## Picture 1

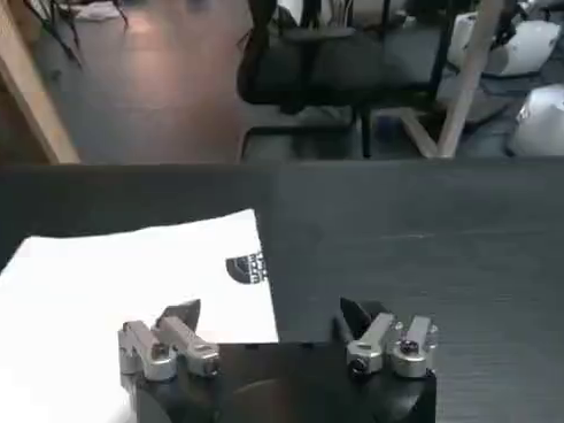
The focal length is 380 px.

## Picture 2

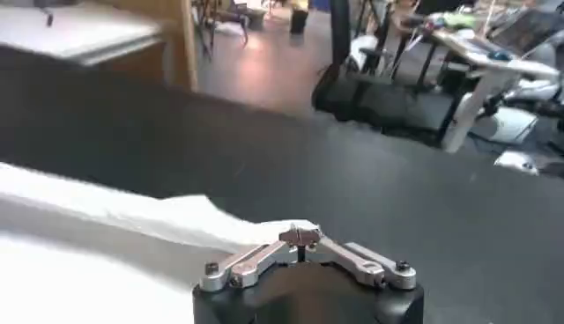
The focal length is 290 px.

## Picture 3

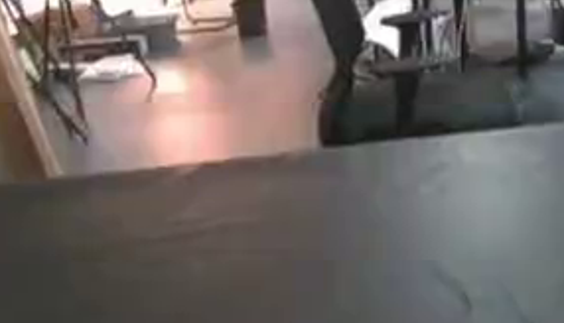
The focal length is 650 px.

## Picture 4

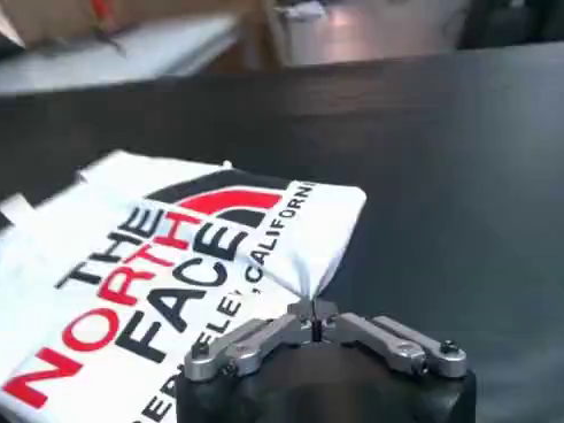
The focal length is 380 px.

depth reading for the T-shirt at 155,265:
263 millimeters
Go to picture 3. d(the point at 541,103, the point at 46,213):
2508 millimeters
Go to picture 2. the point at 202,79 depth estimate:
2854 millimeters
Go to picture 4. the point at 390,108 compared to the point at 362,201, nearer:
The point at 362,201
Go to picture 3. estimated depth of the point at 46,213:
633 millimeters
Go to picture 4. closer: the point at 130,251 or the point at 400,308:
The point at 400,308
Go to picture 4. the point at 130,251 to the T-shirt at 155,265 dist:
34 millimeters
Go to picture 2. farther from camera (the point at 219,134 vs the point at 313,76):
The point at 313,76
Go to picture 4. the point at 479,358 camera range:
164 millimeters
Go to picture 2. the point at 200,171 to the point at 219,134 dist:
106 millimeters
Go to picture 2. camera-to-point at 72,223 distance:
301 millimeters
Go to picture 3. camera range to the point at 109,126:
3804 millimeters
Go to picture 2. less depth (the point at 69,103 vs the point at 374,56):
The point at 69,103
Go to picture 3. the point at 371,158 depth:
616 millimeters
